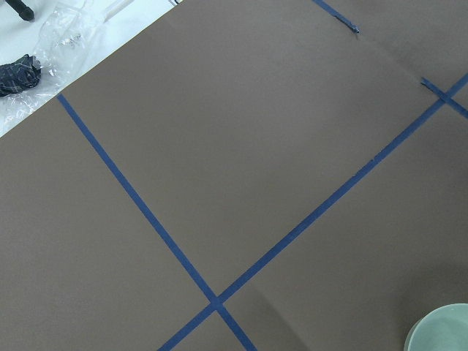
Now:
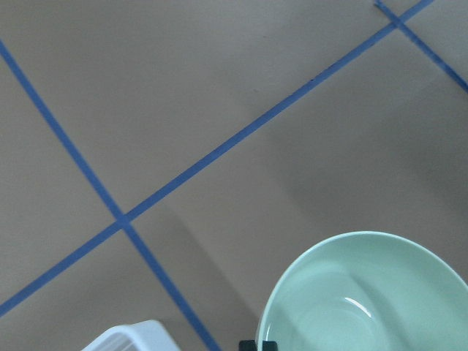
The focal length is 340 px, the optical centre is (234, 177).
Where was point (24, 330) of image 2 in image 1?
out of view
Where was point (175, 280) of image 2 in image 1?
out of view
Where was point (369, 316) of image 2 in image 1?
out of view
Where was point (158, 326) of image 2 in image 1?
out of view
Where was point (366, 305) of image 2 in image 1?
out of view
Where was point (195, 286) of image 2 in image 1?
out of view
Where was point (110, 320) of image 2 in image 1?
out of view
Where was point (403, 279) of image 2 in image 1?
out of view
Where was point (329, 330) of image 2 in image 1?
out of view
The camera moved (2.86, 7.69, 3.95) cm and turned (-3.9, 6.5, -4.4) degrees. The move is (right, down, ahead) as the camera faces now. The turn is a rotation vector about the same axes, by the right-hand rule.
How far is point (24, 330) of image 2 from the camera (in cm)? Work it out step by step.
Same point in image 1: out of view, so can't triangulate
Depth ~ 34.7 cm
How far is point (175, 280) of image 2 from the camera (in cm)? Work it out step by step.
Same point in image 1: out of view, so can't triangulate
Depth ~ 35.4 cm
